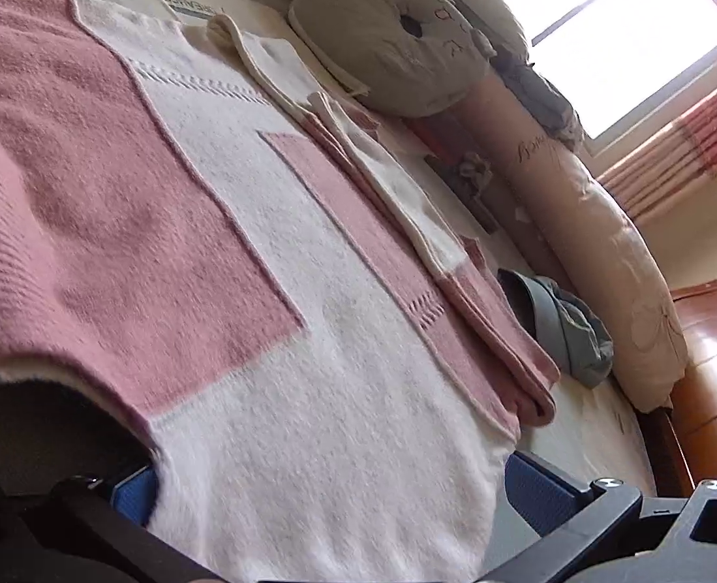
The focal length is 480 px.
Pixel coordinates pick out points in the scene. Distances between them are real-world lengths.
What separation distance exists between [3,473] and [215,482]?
6.8cm

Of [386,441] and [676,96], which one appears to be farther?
[676,96]

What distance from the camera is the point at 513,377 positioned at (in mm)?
379

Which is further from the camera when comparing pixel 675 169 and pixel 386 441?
pixel 675 169

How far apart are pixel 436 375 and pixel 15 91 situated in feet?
0.949

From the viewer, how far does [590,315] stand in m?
0.723

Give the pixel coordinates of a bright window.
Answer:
(629, 2)

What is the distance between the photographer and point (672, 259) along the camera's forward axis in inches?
85.66

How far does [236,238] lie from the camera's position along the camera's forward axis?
9.24 inches

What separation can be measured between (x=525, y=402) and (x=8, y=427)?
35.0cm

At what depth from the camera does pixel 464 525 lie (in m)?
0.218

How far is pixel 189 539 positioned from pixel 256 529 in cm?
2.7

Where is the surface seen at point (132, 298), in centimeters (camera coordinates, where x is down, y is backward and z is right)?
(0.1, -16.2, -8.1)

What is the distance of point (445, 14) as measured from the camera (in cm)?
78.2

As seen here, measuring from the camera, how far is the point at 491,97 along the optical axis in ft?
2.760

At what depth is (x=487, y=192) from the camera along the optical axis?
90.9 cm

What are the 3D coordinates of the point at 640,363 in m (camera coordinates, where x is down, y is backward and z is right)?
(0.129, -0.840, 0.560)

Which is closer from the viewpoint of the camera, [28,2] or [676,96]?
[28,2]
